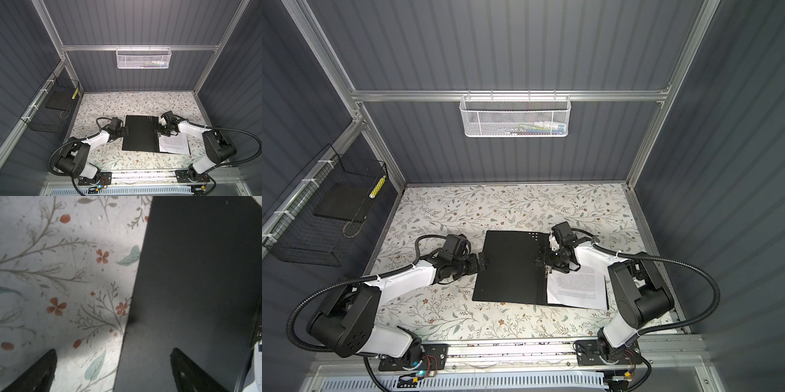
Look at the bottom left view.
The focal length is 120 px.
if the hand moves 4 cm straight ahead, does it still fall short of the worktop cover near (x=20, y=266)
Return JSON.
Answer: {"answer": false}
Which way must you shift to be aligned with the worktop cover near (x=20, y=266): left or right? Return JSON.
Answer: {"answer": "left"}
